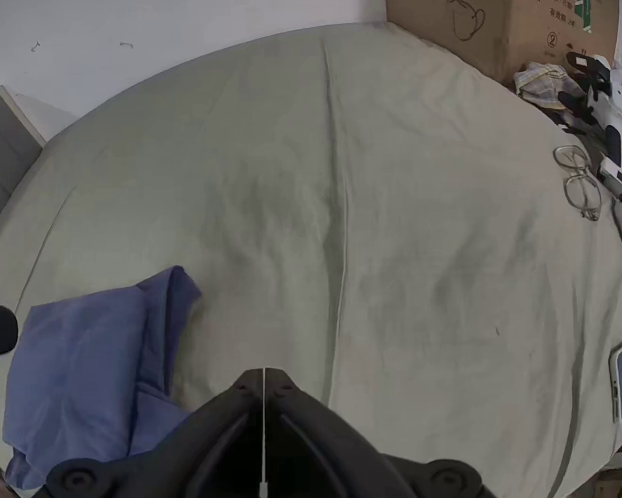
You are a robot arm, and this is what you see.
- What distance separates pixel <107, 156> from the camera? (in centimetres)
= 40.7
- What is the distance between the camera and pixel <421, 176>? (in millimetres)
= 267
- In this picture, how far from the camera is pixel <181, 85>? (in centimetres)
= 55.0
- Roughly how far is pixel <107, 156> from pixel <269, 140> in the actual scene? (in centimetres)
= 35.7
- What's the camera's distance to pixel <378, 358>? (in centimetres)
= 17.7
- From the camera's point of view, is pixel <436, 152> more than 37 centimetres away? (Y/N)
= N
